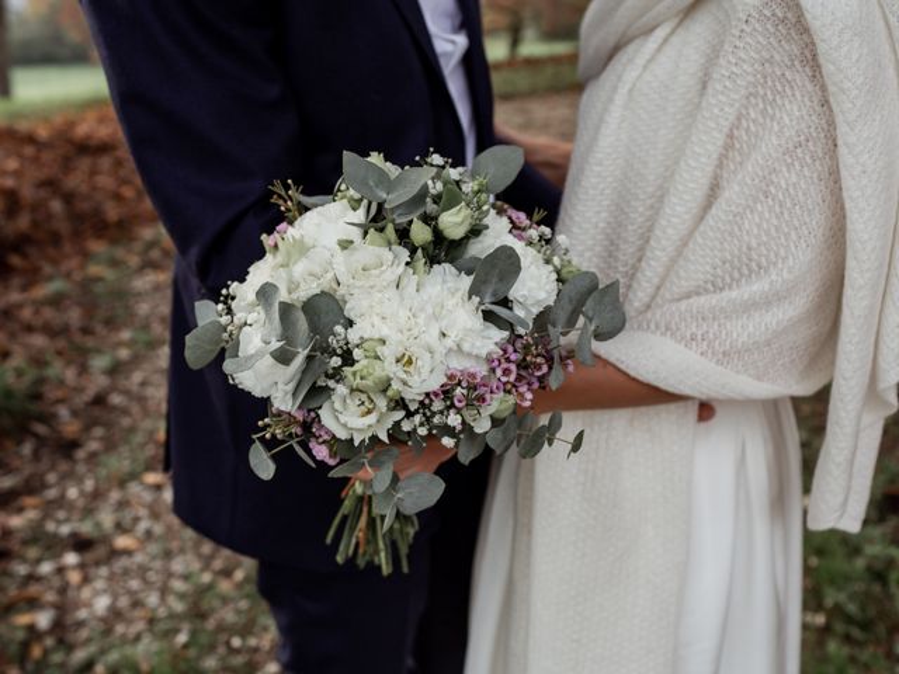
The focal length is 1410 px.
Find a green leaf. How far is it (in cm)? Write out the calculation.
Pixel: (606, 312)
Edges: (606, 340), (608, 284)
Apparent size = sqrt((608 - 606)**2 + (340 - 284)**2) = 56 px
Physical size ~ 4.1 cm
Distance = focal length * physical size / apparent size = 1410 * 4.1 / 56 = 103.2 cm
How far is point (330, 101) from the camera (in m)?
1.189
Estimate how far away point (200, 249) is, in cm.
116.0
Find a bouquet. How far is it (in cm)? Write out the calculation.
Pixel: (401, 332)
Edges: (249, 462), (540, 218)
Apparent size = sqrt((540 - 249)**2 + (462 - 218)**2) = 380 px
Physical size ~ 26.6 cm
Distance = focal length * physical size / apparent size = 1410 * 26.6 / 380 = 98.7 cm
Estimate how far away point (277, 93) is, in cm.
115.6
